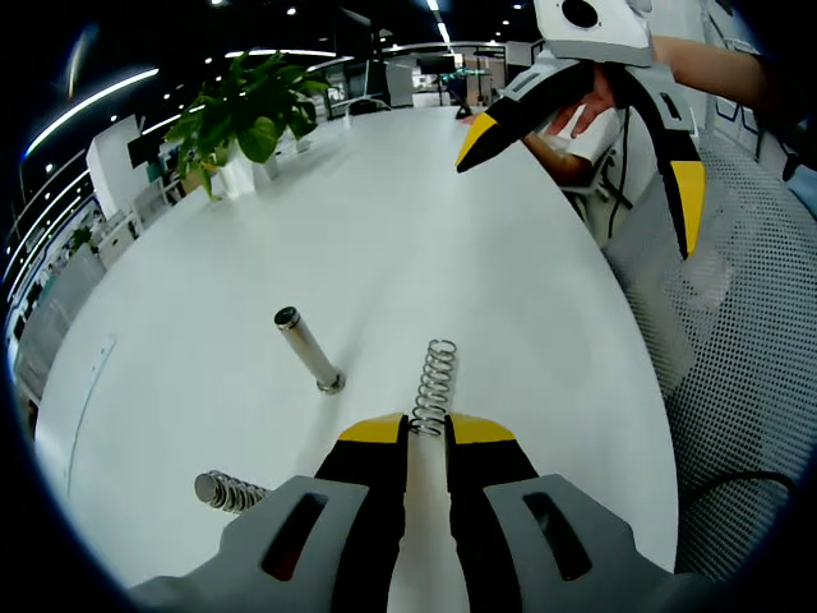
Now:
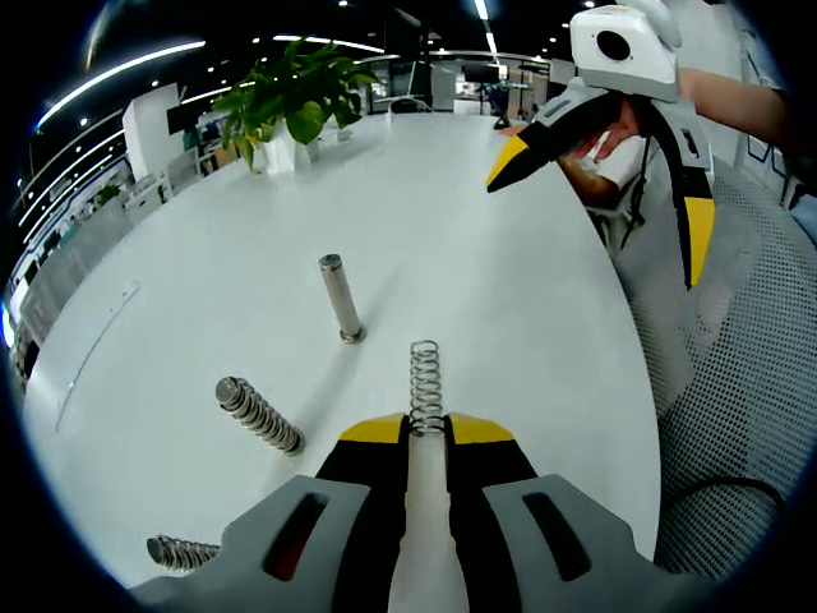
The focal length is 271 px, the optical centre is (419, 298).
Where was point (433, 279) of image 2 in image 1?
[409, 300]
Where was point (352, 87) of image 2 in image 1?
[305, 95]
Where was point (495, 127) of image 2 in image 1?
[457, 116]
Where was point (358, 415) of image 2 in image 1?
hidden
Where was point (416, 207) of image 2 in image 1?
[383, 217]
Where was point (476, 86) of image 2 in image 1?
[433, 77]
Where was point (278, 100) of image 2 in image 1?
[228, 121]
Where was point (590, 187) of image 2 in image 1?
[561, 166]
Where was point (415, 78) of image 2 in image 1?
[370, 77]
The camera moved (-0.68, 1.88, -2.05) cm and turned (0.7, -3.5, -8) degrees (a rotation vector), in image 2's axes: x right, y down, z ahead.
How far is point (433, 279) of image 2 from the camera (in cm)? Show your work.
Match in image 1: (409, 300)
Lens distortion: small
With the camera's turn undone = (409, 300) rotated by (-0.7, 3.5, 8) degrees = (425, 303)
Disparity in y = 303 - 279 = 24 px
Pixels from centre = 303 - 298 = 5 px
Depth = (focal length × move down - pixels from centre × move ahead) / disparity = (271 × 1.88 - 5 × (-2.05)) / 24 = (509.48 - (-10.25)) / 24 = 519.73 / 24 = 21.7 cm
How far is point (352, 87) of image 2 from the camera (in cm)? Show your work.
Match in image 1: (305, 95)
Lens distortion: too large to triangulate
Depth by eye ≈ 44.8 cm
